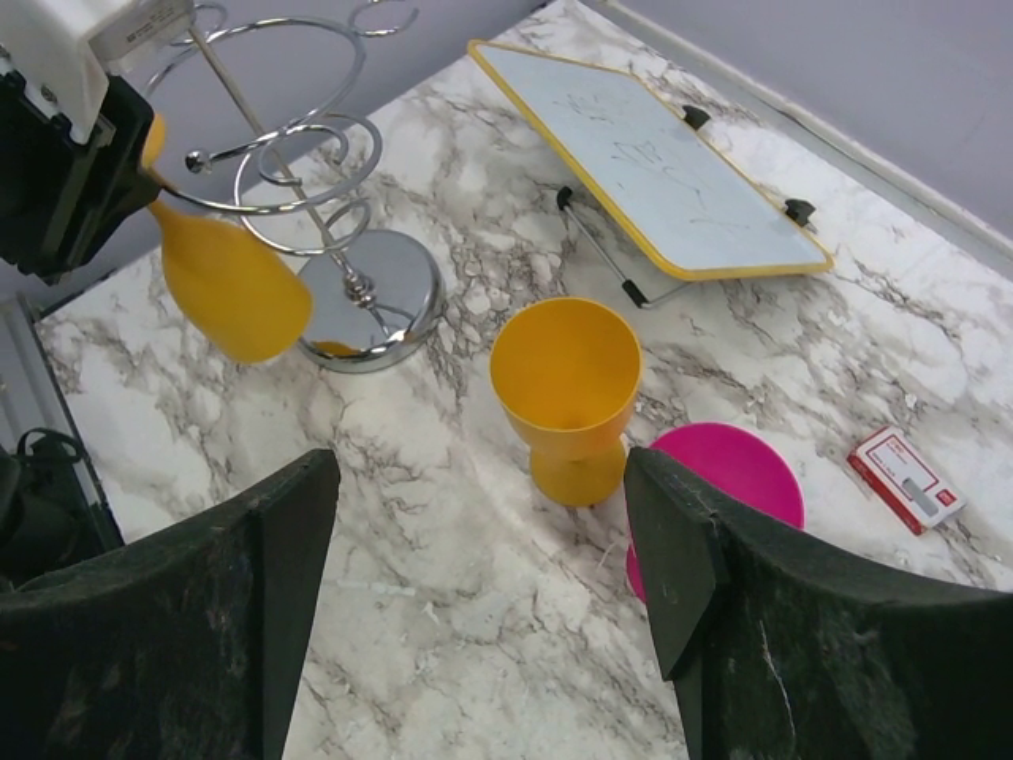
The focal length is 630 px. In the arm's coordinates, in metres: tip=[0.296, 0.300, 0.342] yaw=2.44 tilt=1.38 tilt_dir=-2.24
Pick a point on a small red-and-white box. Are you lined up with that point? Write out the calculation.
Small red-and-white box: pixel (898, 474)
Spot straight below the gripper: (557, 630)
Offset right in the image ≈ 0.246 m
Offset up in the image ≈ 0.093 m
Image right, in the arm's axes = (cos(yaw), sin(yaw)) = (cos(2.44), sin(2.44)) = (-0.764, 0.645)
Image up, in the arm's axes = (-sin(yaw), cos(yaw)) = (-0.645, -0.764)
Move = offset right * image right + offset up * image up = 0.246 * (-0.764, 0.645) + 0.093 * (-0.645, -0.764) = (-0.248, 0.088) m
New position = tip + move = (0.296, 0.300) + (-0.248, 0.088) = (0.048, 0.388) m
Distance to move = sqrt((-0.248)^2 + 0.088^2) = 0.263 m
Lined up (within 0.02 m)? 0.263 >= 0.02, so no
